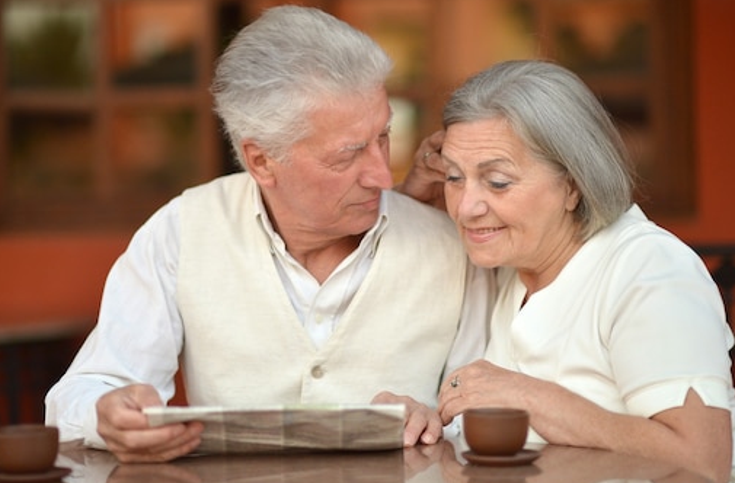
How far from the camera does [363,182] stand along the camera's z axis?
14.4 ft

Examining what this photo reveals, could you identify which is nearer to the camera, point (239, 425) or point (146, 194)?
point (239, 425)

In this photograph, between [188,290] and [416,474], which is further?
[188,290]

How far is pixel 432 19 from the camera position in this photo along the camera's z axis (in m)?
8.16

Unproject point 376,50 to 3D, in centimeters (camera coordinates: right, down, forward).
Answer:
(2, -36, 439)

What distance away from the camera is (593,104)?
4.16 metres

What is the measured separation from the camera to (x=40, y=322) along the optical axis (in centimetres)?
795

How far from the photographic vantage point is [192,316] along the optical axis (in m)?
4.45

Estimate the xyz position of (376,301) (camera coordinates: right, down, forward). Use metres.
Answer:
(0.02, 0.11, 4.46)

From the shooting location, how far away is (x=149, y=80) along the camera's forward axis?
831 cm

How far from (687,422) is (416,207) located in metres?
1.18

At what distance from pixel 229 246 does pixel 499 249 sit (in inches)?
23.4

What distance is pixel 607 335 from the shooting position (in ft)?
12.9

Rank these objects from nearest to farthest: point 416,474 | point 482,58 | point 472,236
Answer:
point 416,474, point 472,236, point 482,58

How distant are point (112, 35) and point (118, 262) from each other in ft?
12.8

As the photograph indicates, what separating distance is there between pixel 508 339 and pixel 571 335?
282mm

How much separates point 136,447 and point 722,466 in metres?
0.91

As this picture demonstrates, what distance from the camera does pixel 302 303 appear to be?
450 centimetres

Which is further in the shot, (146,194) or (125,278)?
(146,194)

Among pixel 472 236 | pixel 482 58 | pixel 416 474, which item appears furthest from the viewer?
pixel 482 58

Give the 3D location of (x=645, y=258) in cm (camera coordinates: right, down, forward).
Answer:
(46, 3, 393)

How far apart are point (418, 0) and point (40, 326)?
177 centimetres

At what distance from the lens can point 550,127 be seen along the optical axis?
13.4 ft
